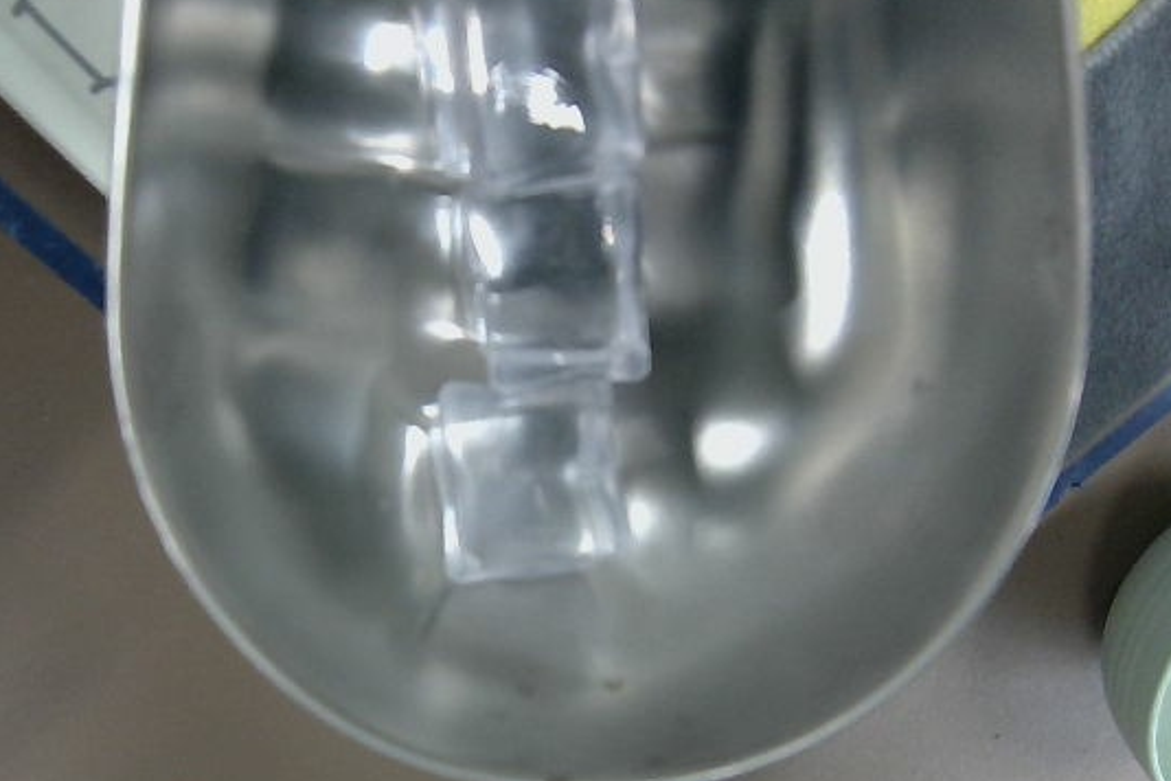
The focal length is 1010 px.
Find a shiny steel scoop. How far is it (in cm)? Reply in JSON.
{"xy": [597, 347], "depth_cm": 14.8}
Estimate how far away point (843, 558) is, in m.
0.132
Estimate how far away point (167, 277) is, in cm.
13.1
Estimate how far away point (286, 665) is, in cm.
11.7
